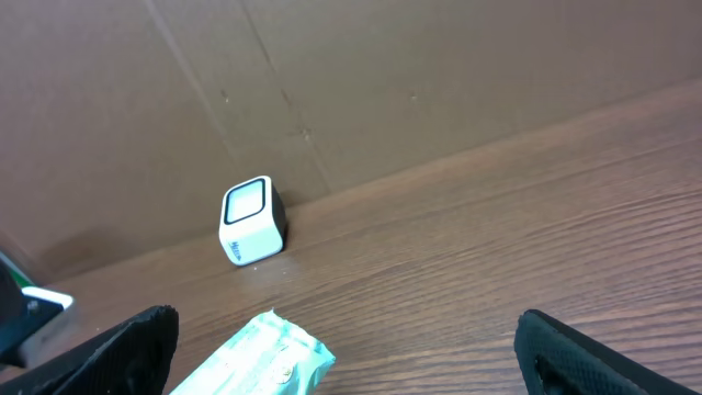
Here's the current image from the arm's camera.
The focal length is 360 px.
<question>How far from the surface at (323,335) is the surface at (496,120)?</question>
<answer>42.2 centimeters</answer>
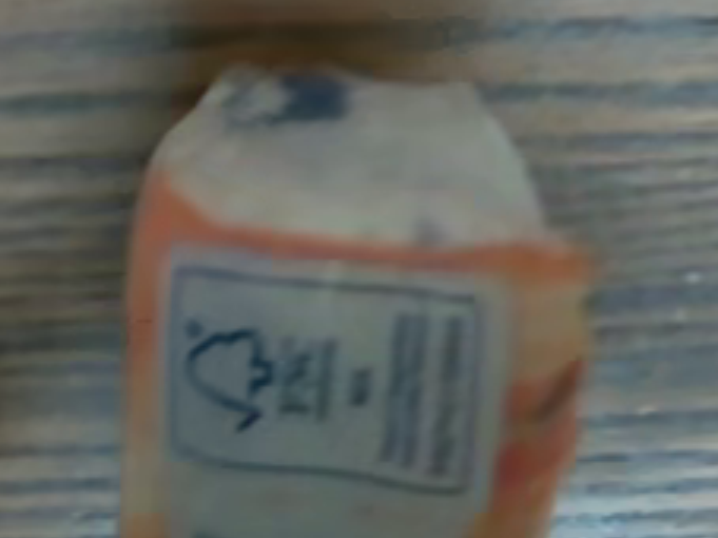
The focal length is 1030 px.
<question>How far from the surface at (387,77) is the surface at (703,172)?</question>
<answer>3.3 centimeters</answer>
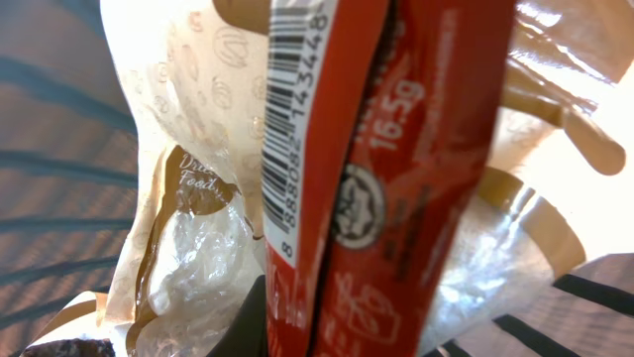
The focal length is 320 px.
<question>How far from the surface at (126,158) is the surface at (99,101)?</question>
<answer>5.0 centimeters</answer>
